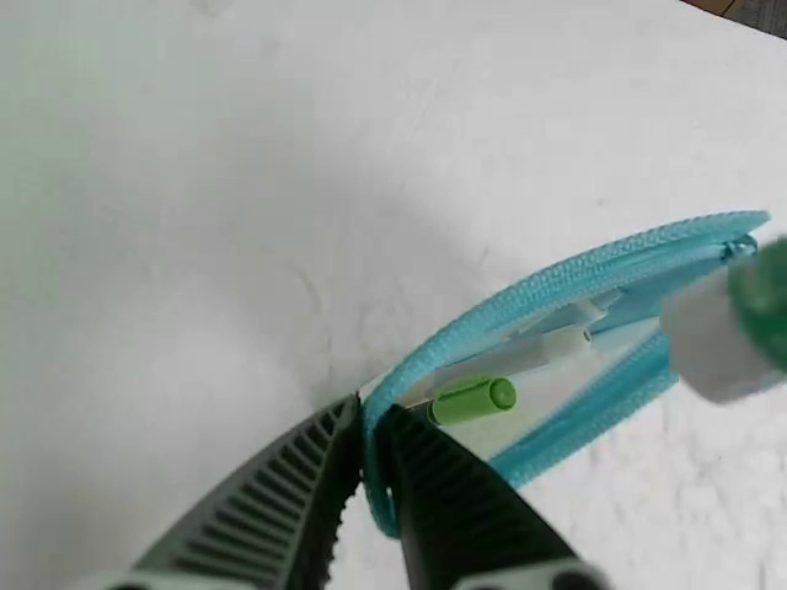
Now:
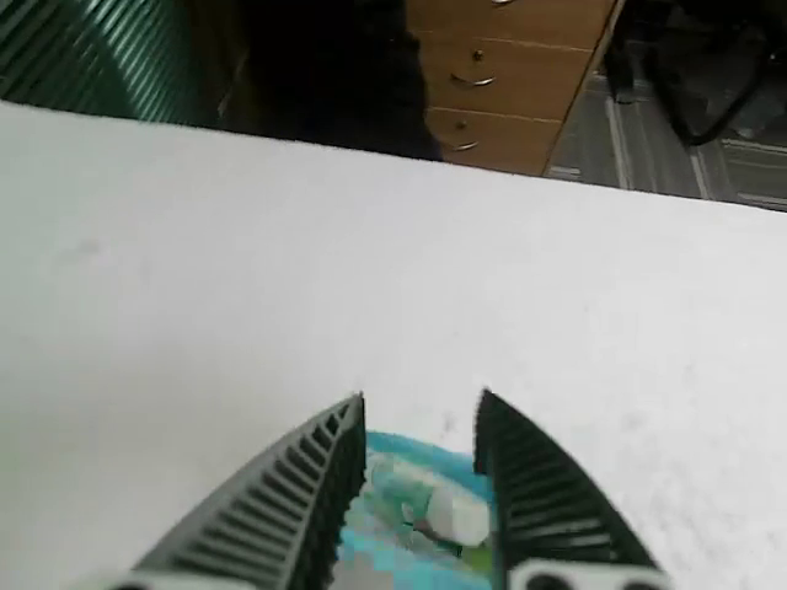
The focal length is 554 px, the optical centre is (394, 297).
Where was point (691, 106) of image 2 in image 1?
out of view
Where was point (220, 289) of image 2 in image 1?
[344, 89]
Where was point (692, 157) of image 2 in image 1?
out of view
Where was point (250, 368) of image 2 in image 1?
[364, 189]
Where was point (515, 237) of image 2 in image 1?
[707, 97]
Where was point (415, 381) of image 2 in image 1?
[543, 246]
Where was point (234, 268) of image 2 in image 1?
[363, 67]
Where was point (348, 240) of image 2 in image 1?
[502, 58]
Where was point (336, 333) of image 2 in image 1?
[465, 171]
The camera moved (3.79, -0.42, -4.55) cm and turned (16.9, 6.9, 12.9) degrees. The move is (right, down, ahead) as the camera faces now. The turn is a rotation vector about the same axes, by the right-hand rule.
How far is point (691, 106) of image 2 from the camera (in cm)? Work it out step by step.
In image 1: out of view, so can't triangulate
Depth by eye ≈ 164.1 cm
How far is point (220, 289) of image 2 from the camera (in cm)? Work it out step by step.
In image 1: (344, 89)
Lens distortion: small
Without the rotation = (344, 89) rotated by (-16.9, -6.9, -12.9) degrees = (255, 281)
Shift in x = 255 - 220 = 35 px
Pixels from centre = 255 - 394 = -139 px
Depth = (focal length × move right - pixels from centre × move ahead) / shift = (554 × 3.79 - (-139) × (-4.55)) / 35 = (2099.66 - 632.45) / 35 = 1467.21 / 35 = 41.9 cm
